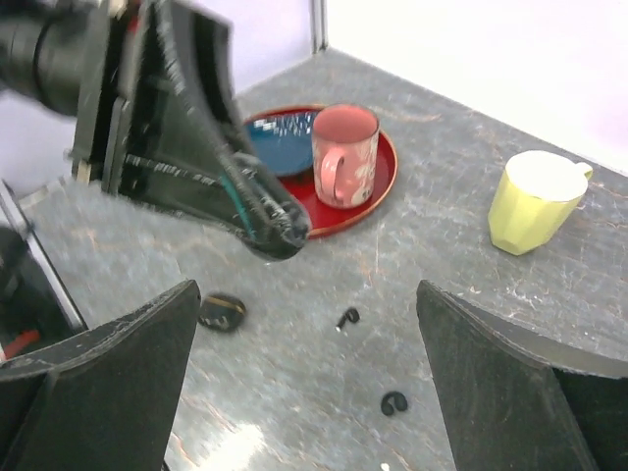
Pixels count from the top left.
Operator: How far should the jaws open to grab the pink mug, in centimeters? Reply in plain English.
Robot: The physical width of the pink mug comes out to 8.1 centimeters.
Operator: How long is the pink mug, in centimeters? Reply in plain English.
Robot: Tip to tip, the pink mug measures about 14.0 centimeters.
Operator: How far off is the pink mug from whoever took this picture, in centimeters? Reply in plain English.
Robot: Looking through the camera, the pink mug is about 48.3 centimeters away.
